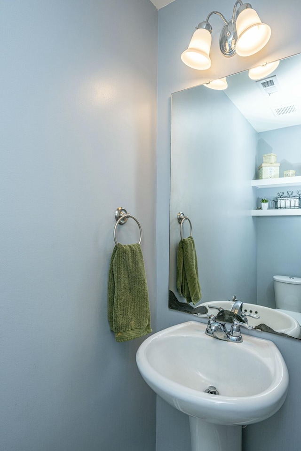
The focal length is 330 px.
Prompt: How long is the chrome faucet @ (223, 330) at its longest point?
Response: Best guess, 22 centimetres.

Prompt: How wide is the glass light shade @ (250, 33), so I know how far to open the claw?
Response: Probably around 11 centimetres.

Prompt: Edge to edge, how wide is the green hand towel @ (128, 293)?
Response: Roughly 15 centimetres.

Prompt: real length of the light fixture mounting plate?
Response: Somewhere around 14 centimetres.

Prompt: Estimate the real-world distance between the light fixture mounting plate @ (228, 39) and the sink basin @ (215, 367).
Response: About 120 centimetres apart.

Prompt: Let me know the depth of the chrome faucet @ (223, 330).
Response: 122 centimetres from the camera.

